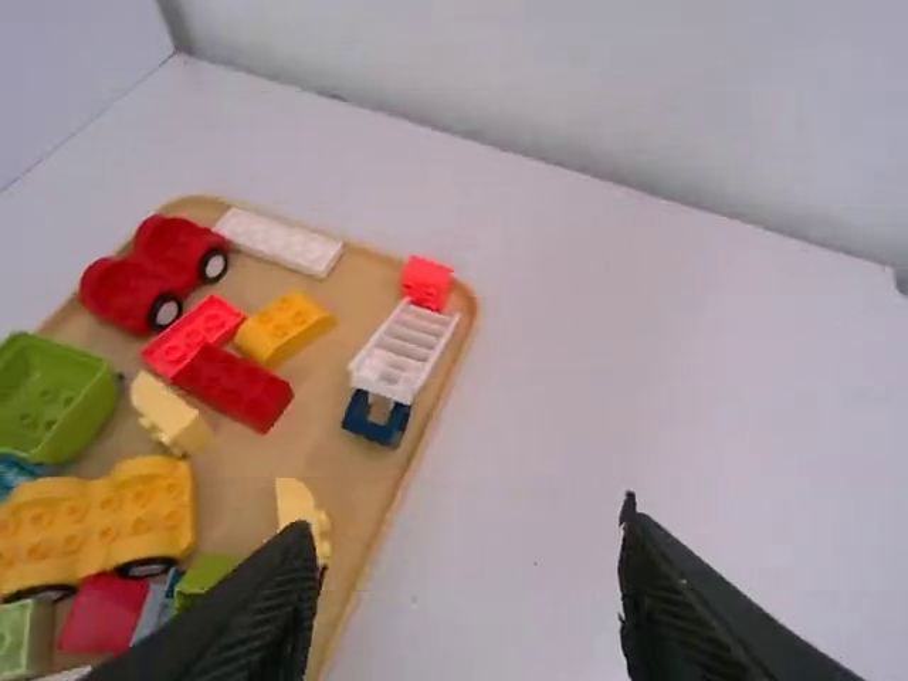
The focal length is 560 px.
What advance is still needed to bring the fingertips level with the green block at (26, 620)? No need to be exact. Reply in plain English.
=> Approx. 4 inches.
Is the gap between the fingertips and the yellow block at (291, 322) smaller than 4.8 inches? (yes/no)
=> no
How much more forward travel do the fingers need to be level with the red block at (229, 382)? No need to be exact. Reply in plain English.
=> About 9 inches, forward only.
